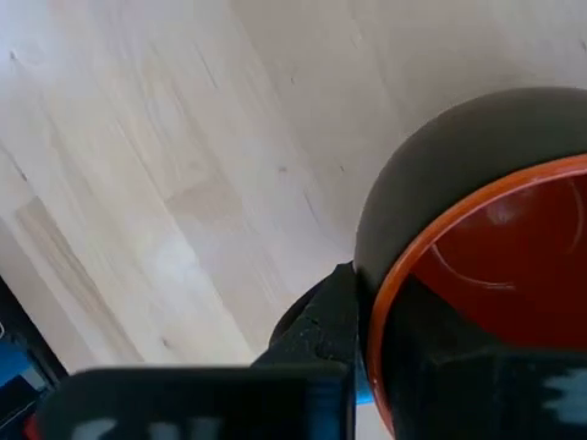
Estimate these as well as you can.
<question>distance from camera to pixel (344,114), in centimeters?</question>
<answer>18.2cm</answer>
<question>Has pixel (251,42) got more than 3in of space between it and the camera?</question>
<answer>yep</answer>
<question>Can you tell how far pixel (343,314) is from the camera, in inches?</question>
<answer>3.0in</answer>
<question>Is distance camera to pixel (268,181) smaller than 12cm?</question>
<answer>nope</answer>
